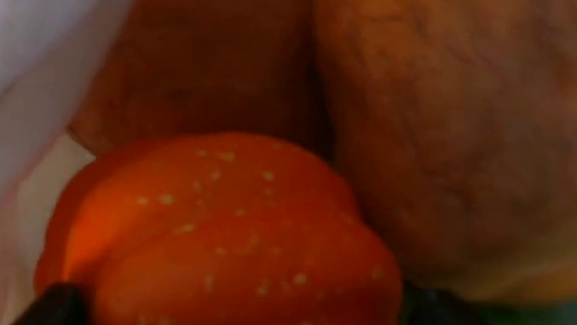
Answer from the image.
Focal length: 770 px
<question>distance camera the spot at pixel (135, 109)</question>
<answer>13.9 centimetres.</answer>
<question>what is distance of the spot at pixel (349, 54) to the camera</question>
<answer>12.7 centimetres.</answer>
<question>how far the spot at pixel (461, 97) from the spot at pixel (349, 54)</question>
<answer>2.0 centimetres.</answer>
